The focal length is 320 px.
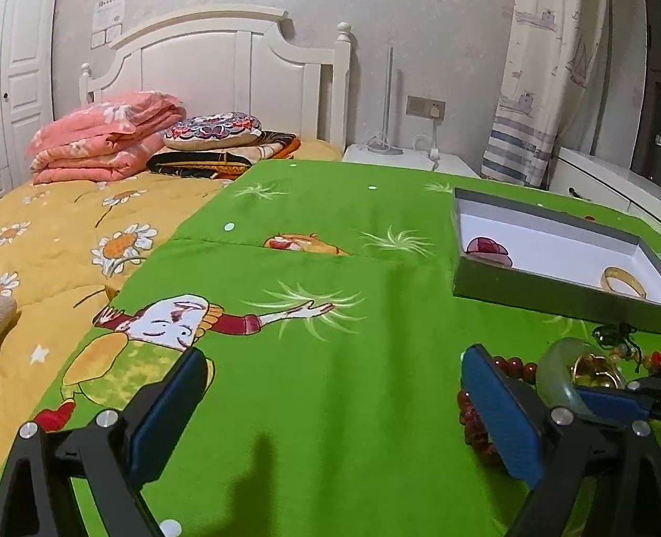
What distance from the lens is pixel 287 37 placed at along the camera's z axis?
1.17 metres

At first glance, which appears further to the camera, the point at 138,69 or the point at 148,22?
the point at 138,69

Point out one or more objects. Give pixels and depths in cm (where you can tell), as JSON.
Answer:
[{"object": "white paper notice", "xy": [111, 12]}, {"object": "green sheet", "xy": [315, 389], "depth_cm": 16.5}]

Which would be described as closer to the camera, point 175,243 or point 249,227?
point 175,243

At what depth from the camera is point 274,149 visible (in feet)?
3.76

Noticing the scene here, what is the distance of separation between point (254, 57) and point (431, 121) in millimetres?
852

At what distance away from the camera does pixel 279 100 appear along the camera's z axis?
1.31 m

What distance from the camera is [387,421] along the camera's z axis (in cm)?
14.8

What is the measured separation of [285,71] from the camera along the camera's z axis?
1236 millimetres

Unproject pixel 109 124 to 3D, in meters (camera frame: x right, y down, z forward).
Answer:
(-0.861, -0.553, 0.956)

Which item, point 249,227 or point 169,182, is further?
point 169,182

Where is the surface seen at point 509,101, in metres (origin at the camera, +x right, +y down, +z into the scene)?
(0.676, -0.625, 0.975)

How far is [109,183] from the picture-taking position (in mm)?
992

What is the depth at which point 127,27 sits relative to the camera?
113.7cm

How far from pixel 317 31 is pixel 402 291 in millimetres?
1395

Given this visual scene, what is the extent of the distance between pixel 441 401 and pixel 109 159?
4.341ft

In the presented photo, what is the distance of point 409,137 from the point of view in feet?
4.49

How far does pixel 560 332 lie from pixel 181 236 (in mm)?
345
